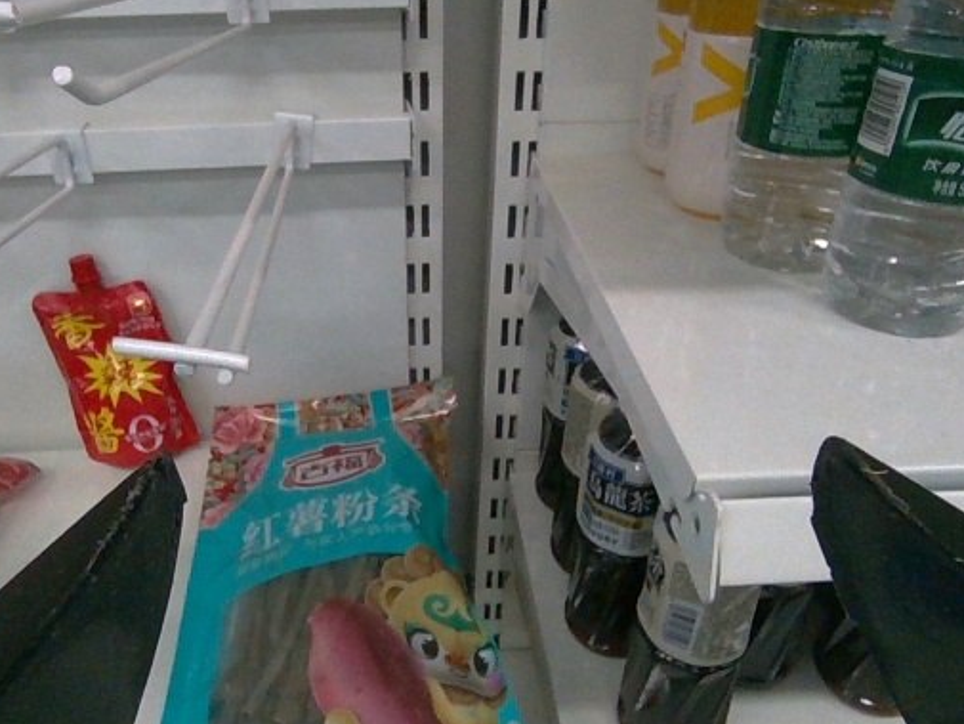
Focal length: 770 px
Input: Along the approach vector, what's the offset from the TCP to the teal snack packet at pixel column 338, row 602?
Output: 22.1 centimetres in the pointing direction.
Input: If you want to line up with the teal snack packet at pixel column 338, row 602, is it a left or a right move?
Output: It's left for the teal snack packet at pixel column 338, row 602.
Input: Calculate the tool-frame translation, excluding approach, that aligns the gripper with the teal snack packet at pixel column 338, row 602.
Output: To line the gripper up with the teal snack packet at pixel column 338, row 602 in its own frame, it should move 5.6 centimetres to the left and 29.3 centimetres down.
